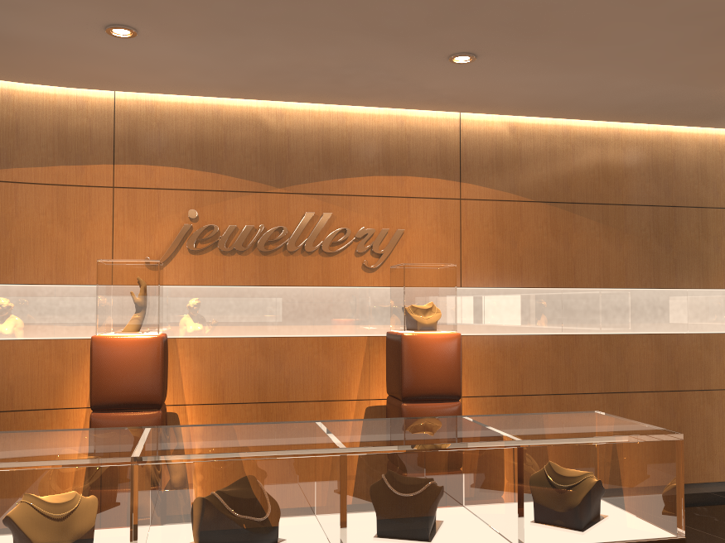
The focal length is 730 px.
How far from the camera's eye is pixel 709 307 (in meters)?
6.66

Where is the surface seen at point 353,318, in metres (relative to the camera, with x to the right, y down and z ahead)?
(-0.07, 0.38, 5.96)

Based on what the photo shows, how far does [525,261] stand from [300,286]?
1.96 m

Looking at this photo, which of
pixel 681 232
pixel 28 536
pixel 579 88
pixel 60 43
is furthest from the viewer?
pixel 681 232

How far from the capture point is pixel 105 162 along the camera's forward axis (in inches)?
221

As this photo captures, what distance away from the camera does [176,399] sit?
5.64m

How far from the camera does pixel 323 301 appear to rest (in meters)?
5.92

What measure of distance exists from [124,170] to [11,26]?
1504mm

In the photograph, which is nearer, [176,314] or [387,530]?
[387,530]

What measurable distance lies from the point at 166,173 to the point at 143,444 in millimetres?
3612

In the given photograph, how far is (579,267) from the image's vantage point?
6.40 m

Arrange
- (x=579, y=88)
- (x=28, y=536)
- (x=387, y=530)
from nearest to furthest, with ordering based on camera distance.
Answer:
(x=28, y=536)
(x=387, y=530)
(x=579, y=88)

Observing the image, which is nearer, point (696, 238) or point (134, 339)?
point (134, 339)

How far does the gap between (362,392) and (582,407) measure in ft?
6.45

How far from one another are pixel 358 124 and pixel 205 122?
1.23 m

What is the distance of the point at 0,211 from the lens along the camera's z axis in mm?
5361

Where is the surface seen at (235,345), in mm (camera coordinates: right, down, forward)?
(-991, 580, 5753)

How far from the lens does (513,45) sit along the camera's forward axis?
4565mm

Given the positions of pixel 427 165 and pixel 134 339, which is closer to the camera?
pixel 134 339

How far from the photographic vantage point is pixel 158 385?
484cm

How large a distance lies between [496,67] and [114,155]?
9.56ft

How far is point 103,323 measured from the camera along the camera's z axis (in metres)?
4.82

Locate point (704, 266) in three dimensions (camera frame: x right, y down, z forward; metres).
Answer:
(3.12, -0.05, 6.66)
